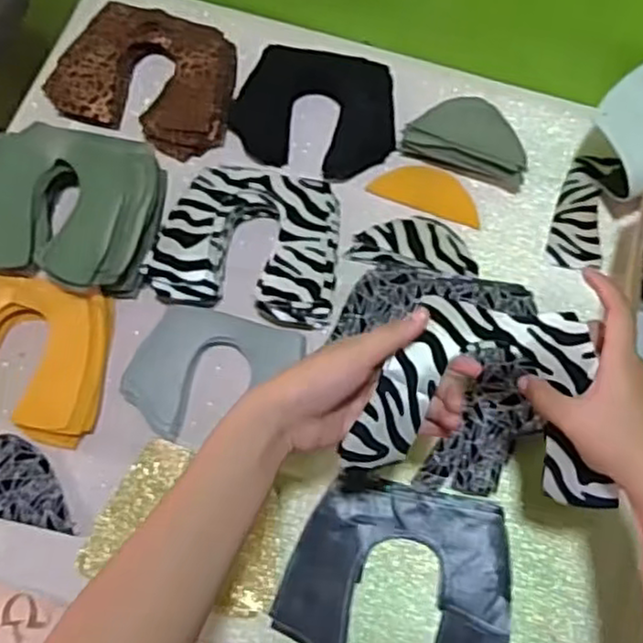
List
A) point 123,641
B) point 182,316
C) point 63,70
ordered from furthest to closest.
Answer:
point 63,70, point 182,316, point 123,641

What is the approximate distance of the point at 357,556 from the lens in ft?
1.872

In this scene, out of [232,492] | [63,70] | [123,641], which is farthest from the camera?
[63,70]

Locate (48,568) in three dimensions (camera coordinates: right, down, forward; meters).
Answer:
(-0.228, 0.210, 0.618)

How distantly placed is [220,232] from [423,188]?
195mm

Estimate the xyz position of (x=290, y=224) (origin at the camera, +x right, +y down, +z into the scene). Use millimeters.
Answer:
(-26, -86, 648)

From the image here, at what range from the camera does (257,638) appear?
0.561 metres

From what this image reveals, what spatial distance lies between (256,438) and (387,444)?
0.088 meters

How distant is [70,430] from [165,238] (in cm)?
18.6

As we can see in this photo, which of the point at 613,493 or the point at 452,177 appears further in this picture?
the point at 452,177

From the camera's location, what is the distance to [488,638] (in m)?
0.535

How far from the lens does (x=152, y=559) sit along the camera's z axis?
0.394 meters

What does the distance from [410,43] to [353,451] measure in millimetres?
473

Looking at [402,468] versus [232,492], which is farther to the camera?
[402,468]

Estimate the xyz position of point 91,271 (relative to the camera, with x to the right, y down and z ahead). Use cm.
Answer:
(-19.3, -4.1, 63.5)

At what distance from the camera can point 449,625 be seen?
1.774ft

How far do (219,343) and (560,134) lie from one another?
0.395 metres

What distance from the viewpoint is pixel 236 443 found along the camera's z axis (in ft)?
1.369

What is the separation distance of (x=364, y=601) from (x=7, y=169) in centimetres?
48.9

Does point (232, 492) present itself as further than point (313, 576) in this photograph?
No

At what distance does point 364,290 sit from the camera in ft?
2.064

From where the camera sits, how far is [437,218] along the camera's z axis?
0.668 meters

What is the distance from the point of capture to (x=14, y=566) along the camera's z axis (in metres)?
0.627
